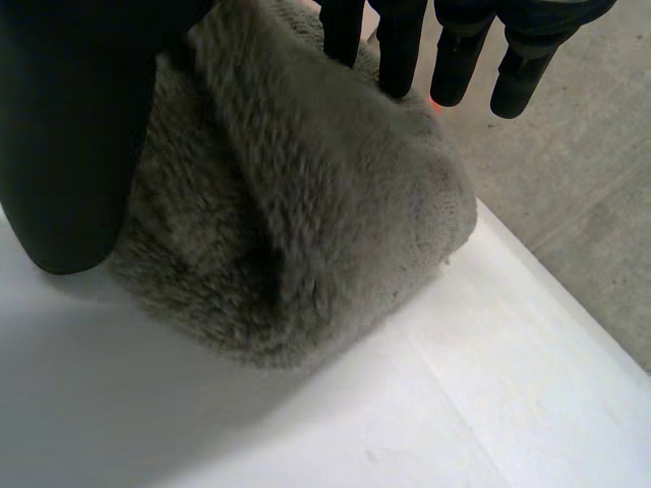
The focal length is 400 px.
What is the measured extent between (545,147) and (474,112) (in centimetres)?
14.5

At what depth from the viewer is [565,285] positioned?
613mm

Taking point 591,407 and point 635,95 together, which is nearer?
point 591,407

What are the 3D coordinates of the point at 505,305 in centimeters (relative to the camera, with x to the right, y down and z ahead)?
(14.2, 5.0, 31.0)

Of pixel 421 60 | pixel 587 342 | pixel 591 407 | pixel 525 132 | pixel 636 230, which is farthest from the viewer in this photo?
pixel 421 60

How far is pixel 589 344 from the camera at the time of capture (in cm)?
41.2

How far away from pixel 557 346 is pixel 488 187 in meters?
0.429

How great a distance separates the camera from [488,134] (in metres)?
0.709

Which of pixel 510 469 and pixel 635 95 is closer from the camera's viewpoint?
pixel 510 469

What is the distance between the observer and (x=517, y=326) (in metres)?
0.291

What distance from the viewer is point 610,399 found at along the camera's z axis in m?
0.316

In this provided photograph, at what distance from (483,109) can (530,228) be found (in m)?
0.232

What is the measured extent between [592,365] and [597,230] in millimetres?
318

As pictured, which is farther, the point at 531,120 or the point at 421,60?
the point at 421,60

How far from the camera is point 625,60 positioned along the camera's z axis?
588mm

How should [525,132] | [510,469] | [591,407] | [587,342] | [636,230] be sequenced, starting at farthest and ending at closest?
[525,132], [636,230], [587,342], [591,407], [510,469]

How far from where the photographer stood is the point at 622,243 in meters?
0.573

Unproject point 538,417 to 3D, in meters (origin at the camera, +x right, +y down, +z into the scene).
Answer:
(0.115, 0.094, 0.211)

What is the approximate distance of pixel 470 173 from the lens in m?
0.725

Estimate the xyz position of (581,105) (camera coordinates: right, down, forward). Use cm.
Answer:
(40.5, -21.2, 62.0)

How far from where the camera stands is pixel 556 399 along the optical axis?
244 millimetres

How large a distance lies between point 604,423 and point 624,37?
0.596 metres

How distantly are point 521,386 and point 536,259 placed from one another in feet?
1.513
